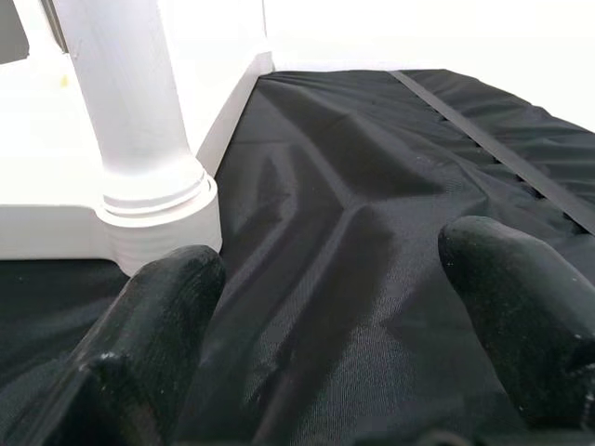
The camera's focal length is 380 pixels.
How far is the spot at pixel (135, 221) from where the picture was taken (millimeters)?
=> 149 mm.
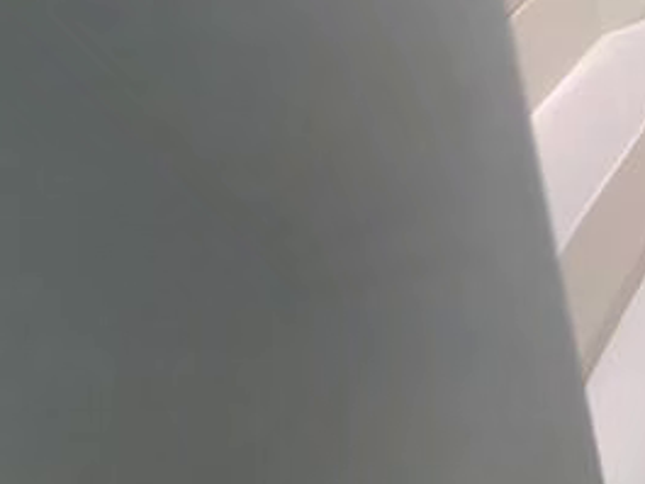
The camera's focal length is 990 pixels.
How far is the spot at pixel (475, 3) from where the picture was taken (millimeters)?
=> 66 mm.
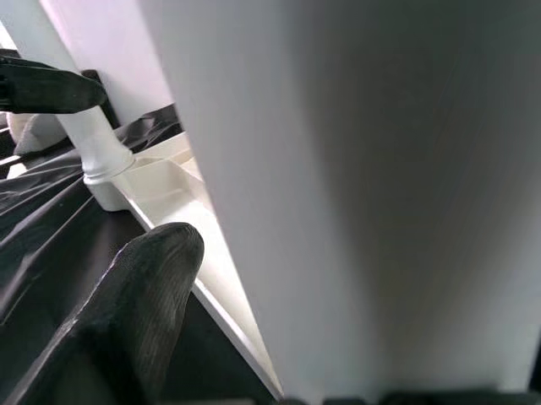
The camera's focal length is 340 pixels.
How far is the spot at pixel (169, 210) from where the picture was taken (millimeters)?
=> 385 mm.
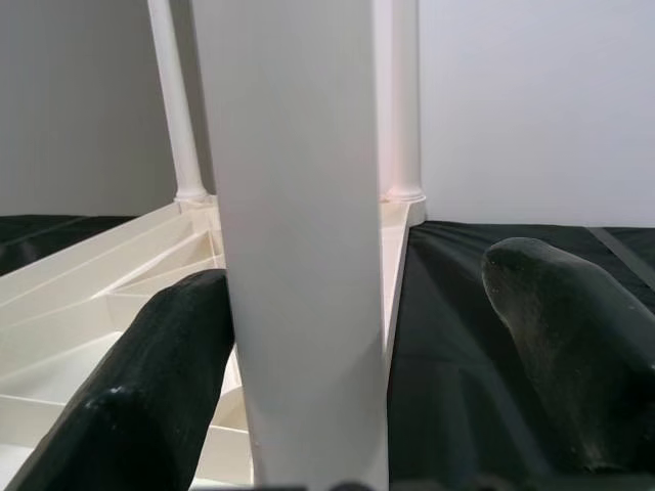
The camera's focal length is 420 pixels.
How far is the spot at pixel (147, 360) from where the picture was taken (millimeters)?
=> 61 mm.
